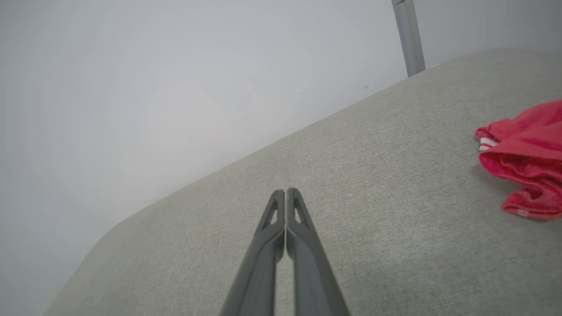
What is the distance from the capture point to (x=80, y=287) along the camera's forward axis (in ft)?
1.411

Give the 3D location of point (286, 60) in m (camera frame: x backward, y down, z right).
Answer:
(-0.532, -0.236, 0.015)

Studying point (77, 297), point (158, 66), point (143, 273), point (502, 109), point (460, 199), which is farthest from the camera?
point (158, 66)

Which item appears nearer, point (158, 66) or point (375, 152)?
point (375, 152)

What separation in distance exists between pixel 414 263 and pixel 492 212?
0.240 feet

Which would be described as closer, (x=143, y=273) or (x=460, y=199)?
(x=460, y=199)

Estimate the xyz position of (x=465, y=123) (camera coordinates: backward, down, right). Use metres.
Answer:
(-0.239, -0.038, 0.208)

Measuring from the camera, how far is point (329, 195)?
0.253m

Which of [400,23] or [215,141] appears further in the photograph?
[215,141]

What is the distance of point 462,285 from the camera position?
14.2 cm

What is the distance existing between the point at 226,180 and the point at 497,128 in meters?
0.386

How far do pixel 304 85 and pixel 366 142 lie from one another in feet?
1.057

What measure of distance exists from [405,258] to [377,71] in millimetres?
504

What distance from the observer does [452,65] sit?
352 millimetres

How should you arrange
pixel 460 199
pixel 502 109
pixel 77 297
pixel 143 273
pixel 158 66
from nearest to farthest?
1. pixel 460 199
2. pixel 502 109
3. pixel 143 273
4. pixel 77 297
5. pixel 158 66

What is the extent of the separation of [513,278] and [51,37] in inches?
32.08

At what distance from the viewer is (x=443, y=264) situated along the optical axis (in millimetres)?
155

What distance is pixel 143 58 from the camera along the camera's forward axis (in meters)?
0.507

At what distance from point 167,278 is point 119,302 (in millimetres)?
99

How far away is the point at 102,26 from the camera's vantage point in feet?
1.512

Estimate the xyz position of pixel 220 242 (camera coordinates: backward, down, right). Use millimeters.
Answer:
(-288, 114, -79)

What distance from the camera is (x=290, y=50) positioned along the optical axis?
52.1 cm

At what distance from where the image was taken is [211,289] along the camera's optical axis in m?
0.241
